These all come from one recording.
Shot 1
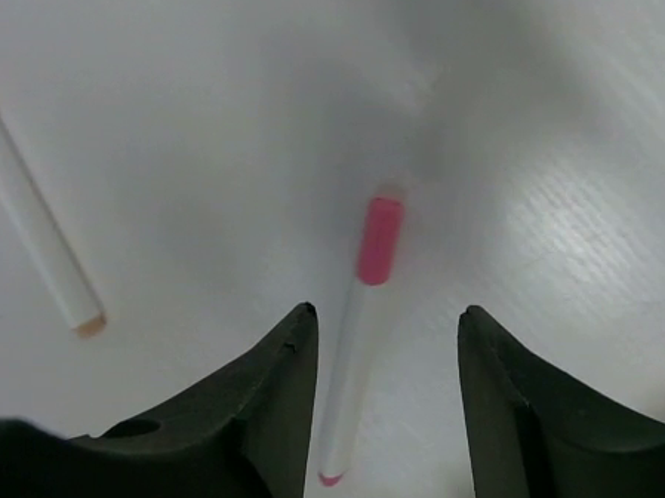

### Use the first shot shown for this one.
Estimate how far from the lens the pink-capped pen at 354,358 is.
~23.2 centimeters

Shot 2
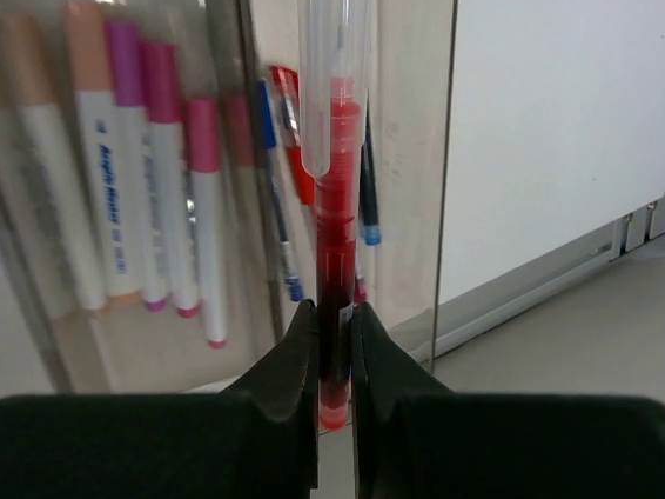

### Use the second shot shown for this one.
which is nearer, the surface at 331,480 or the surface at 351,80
the surface at 351,80

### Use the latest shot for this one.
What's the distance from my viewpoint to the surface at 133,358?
~23.4 centimeters

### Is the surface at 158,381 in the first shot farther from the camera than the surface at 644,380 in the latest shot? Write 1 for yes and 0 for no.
0

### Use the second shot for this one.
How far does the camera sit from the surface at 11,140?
~17.9 centimeters

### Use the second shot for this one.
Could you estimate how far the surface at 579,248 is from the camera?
~36.0 centimeters

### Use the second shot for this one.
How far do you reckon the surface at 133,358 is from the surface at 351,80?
~19.4 centimeters

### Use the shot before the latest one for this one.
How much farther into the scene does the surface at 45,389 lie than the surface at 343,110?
~6.5 centimeters

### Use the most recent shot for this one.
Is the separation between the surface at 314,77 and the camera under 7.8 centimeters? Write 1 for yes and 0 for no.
0

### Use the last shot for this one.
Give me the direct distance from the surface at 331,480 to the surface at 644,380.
~23.7 centimeters

